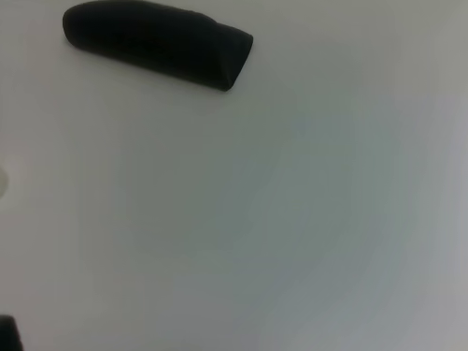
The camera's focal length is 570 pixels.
In camera coordinates, the case has a depth of 522 mm.
In real life, the case is about 184 mm long.
To fit around the case, the fingers should spread 59 mm.
